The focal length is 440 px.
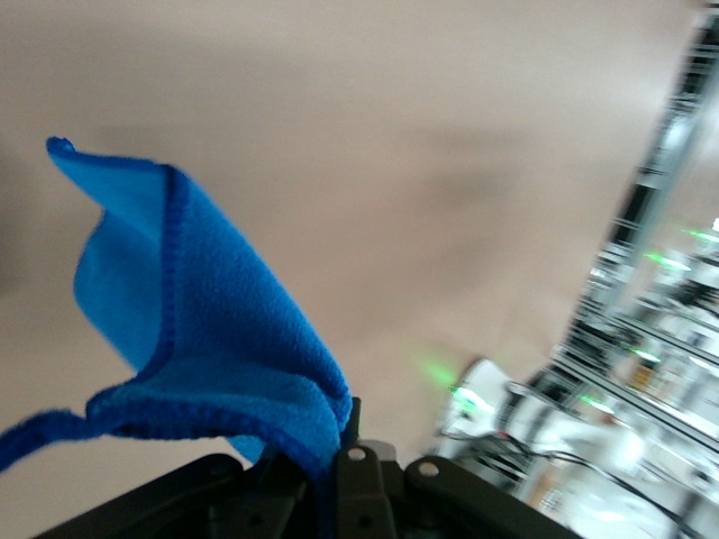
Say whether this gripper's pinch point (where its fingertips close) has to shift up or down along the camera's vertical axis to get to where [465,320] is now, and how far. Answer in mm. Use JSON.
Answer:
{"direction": "down", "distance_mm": 39}

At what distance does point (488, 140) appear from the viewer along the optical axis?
2.365 ft

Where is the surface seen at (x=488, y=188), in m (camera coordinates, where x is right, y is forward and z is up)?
(0.225, 0.781, 0.155)

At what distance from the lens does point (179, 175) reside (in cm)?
14.6

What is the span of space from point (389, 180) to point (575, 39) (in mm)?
493

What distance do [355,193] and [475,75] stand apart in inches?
10.24

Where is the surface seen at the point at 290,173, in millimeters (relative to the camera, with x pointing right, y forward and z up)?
(-80, 480, 111)

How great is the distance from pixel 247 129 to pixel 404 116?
22.6 cm

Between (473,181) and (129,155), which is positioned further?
(473,181)

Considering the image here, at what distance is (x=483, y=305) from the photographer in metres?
0.989

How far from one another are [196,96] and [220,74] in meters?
0.030

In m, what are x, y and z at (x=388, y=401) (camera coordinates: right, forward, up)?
(0.050, 0.861, -0.252)

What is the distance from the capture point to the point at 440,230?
0.734m

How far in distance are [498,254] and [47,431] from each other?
897 millimetres

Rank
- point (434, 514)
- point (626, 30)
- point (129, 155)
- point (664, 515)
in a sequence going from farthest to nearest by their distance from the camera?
point (626, 30) > point (664, 515) > point (129, 155) > point (434, 514)

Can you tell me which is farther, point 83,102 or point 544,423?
point 544,423

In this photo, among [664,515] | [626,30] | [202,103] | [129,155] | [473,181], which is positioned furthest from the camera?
[626,30]

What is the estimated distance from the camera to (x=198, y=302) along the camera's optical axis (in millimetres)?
139

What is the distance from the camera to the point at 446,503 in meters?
0.098

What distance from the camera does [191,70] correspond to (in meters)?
0.367

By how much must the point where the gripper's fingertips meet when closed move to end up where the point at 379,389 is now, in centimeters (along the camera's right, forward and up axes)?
(4.1, 65.0, -15.2)

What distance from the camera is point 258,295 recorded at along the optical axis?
0.459 ft

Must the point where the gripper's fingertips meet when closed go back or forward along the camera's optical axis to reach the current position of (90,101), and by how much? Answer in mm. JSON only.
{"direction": "forward", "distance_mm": 164}

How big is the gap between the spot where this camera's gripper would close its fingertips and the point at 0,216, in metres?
0.319

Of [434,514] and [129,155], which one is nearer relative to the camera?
[434,514]

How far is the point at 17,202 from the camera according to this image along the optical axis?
32.3 cm

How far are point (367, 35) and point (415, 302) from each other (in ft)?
1.446
